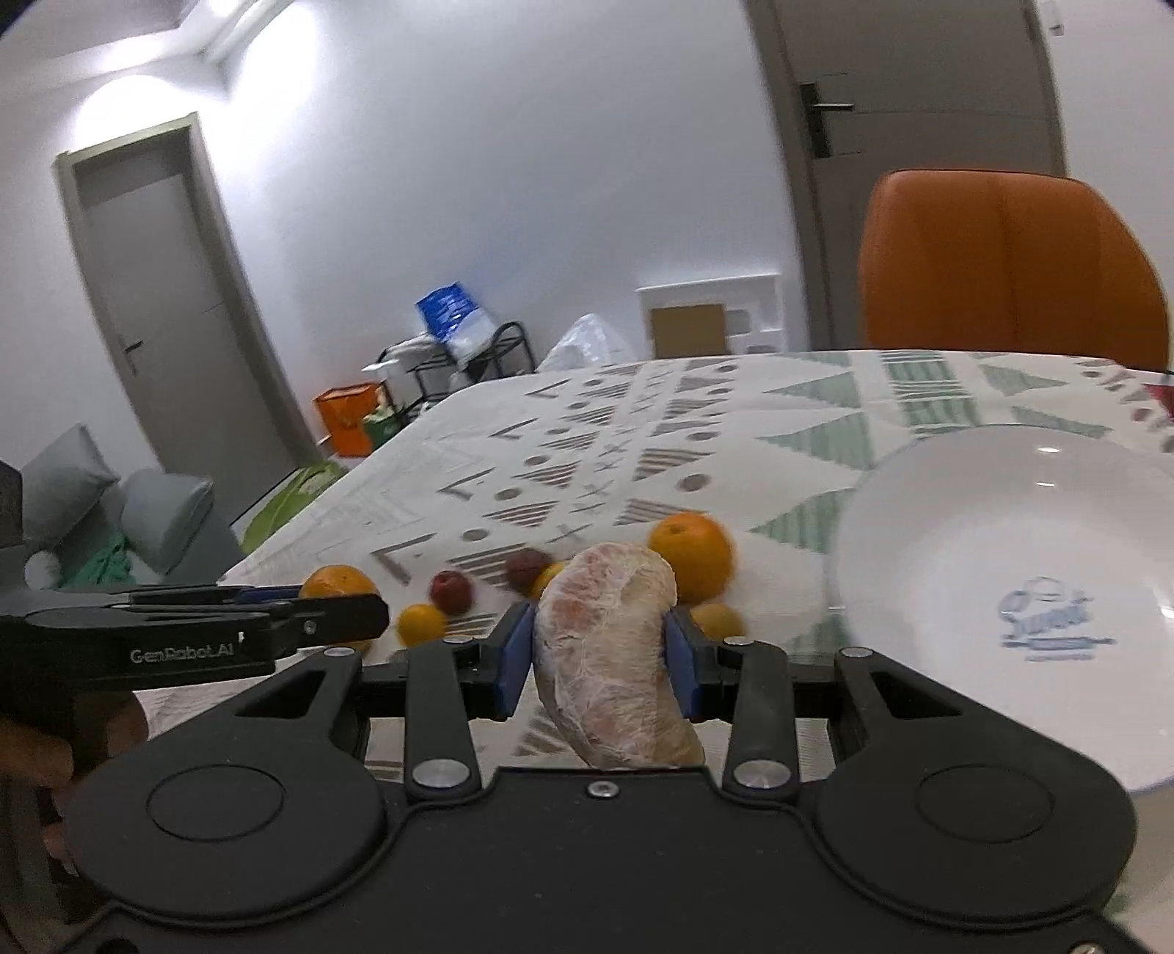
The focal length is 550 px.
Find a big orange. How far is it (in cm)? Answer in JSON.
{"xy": [695, 544], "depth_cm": 23.6}
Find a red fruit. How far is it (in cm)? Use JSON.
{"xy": [450, 591], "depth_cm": 27.5}
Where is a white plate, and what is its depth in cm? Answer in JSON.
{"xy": [1004, 561], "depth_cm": 20.1}
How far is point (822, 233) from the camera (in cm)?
138.1
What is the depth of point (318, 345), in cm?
237.2
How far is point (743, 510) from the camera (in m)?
0.29
